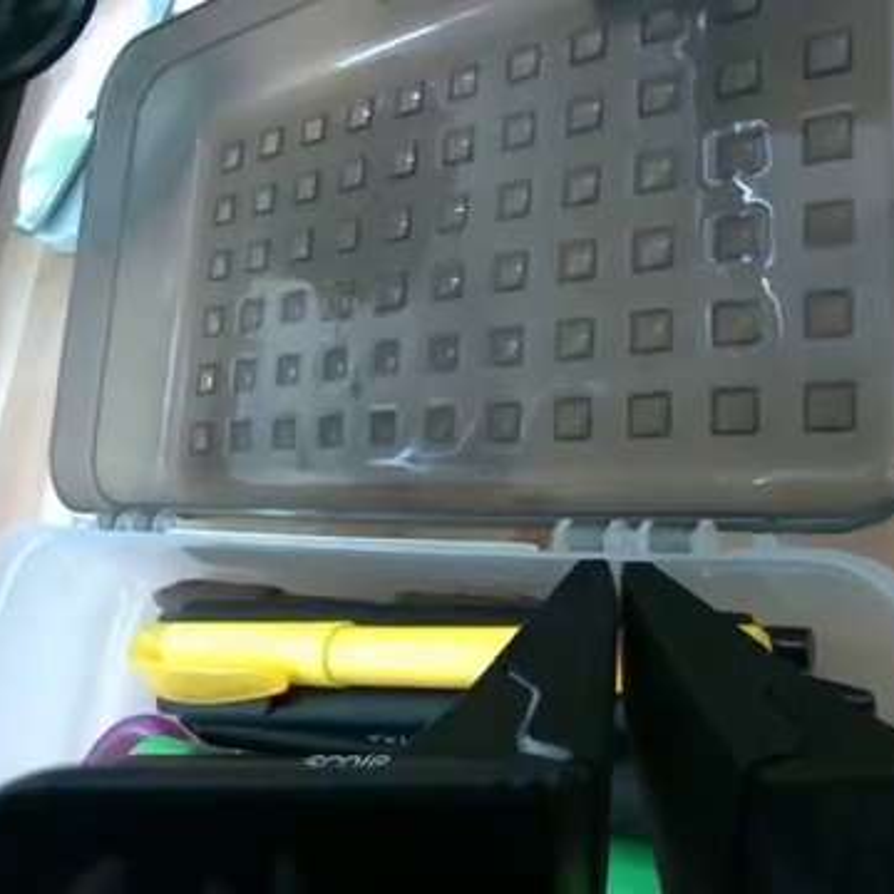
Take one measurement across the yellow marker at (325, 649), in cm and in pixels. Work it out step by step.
Actual size: about 1.2 cm
Endpoints: (325, 622), (325, 686)
Apparent size = 686 - 622 = 64 px
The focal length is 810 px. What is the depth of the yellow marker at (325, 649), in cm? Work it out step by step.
Depth = focal length * actual size / apparent size = 810 * 1.2 / 64 = 15.2 cm
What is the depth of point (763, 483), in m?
0.148
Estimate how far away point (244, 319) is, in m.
0.229
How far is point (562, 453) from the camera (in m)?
0.170
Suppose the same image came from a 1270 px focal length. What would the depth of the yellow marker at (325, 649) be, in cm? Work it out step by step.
Depth = focal length * actual size / apparent size = 1270 * 1.2 / 64 = 23.8 cm
